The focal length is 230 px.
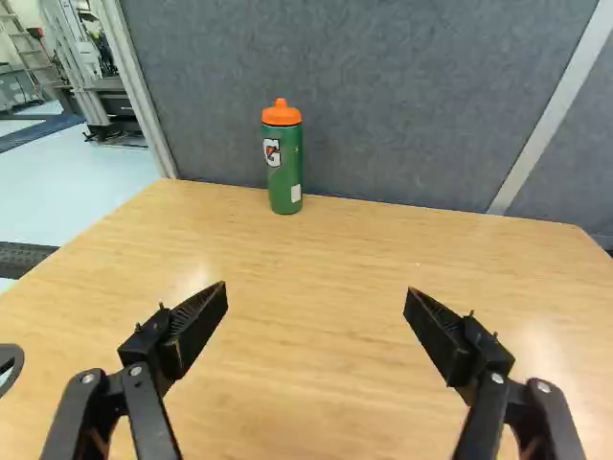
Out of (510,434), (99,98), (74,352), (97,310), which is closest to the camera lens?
(510,434)

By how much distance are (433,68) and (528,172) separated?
1.005 feet

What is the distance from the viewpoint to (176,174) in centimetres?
62.7

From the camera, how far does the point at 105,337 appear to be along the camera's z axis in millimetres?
288

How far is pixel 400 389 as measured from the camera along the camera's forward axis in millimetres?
256

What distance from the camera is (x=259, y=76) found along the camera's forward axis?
45.6cm

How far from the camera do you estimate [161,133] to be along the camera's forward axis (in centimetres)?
55.6

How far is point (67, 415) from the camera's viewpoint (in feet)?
0.267

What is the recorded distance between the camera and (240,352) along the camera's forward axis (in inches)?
11.13

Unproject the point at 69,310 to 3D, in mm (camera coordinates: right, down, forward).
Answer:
(-345, 101, 312)

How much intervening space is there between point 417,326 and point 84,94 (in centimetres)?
346.2

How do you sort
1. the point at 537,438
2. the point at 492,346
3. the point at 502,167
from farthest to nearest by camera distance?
1. the point at 502,167
2. the point at 492,346
3. the point at 537,438

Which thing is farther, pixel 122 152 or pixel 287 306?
pixel 122 152

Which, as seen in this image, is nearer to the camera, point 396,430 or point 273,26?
point 396,430

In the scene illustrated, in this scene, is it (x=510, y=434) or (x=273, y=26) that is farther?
(x=273, y=26)

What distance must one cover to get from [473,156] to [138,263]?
68.7 centimetres

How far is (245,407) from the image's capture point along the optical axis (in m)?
0.239

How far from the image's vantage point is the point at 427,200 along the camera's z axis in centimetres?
56.8

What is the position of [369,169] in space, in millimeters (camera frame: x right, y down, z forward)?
(129, -167, 542)

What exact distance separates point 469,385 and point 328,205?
46.1 cm

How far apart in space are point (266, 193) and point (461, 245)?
1.474ft

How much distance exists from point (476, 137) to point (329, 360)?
510mm

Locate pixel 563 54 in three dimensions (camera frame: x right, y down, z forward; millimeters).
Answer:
(417, -310, 357)
